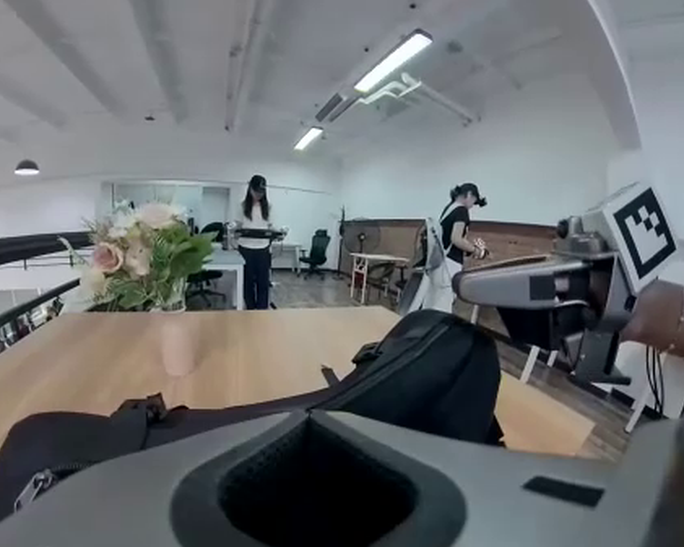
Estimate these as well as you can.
In the real scene, the spot at pixel (320, 119) and the spot at pixel (212, 398) are separated by 13.3 feet, point to point.
Measured from the camera, the closer of the spot at pixel (96, 403) and the spot at pixel (350, 177) is the spot at pixel (96, 403).
Of the spot at pixel (212, 398) and the spot at pixel (320, 119), nearest the camera position is the spot at pixel (212, 398).
Of the two, the spot at pixel (486, 228) and the spot at pixel (143, 151), the one nearest the camera is the spot at pixel (486, 228).
